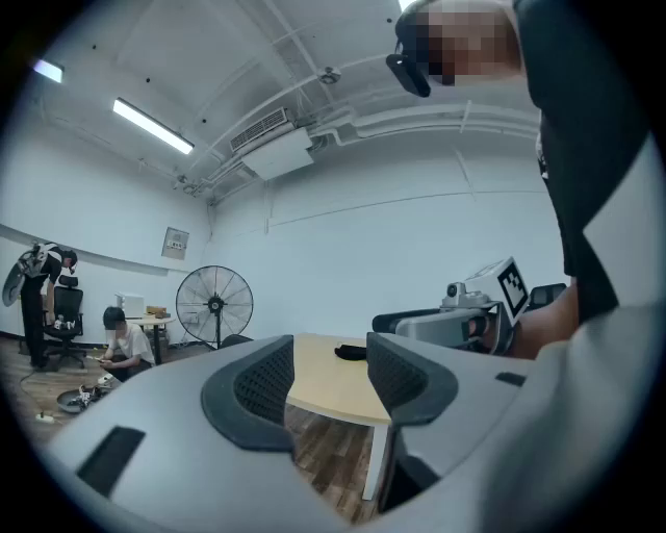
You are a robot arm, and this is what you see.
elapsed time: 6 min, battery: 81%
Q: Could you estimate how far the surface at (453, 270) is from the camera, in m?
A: 1.29
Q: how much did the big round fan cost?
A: can't tell from the photo
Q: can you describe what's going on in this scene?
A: it's a fisheye view of a white-walled room with a wooden-looking floor, with a gripper's jaws up front and a pale table just beyond them. someone with a blurred face leans in on the right next to a device with a black and white marker, while two other people are off to the left, one standing and one low to the floor. a large round fan stands near the back wall, and there are pipes and lights along the ceiling.
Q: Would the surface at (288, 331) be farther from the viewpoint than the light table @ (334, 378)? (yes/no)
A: Yes
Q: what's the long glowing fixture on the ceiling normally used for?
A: lighting up the room
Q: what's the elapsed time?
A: 6 min
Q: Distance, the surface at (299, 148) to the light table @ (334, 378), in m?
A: 2.32
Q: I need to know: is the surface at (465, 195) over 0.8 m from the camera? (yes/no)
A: Yes
